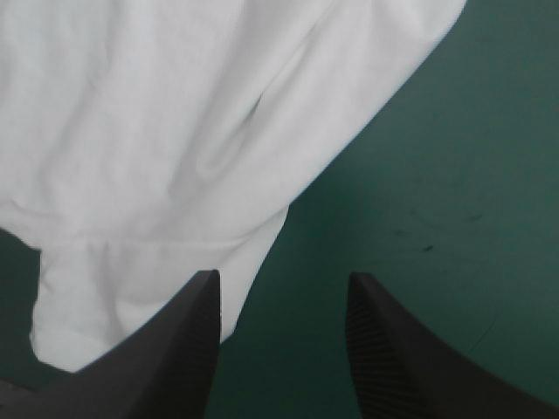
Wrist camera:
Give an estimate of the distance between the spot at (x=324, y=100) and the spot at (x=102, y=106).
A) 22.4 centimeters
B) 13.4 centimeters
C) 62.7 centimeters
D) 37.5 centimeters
B
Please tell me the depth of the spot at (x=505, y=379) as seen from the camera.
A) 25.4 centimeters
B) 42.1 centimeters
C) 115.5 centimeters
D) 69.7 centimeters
A
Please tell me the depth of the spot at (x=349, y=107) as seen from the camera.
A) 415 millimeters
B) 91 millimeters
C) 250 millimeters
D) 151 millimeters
C
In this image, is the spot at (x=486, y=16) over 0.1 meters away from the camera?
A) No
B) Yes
B
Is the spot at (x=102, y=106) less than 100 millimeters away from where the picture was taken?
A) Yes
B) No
B
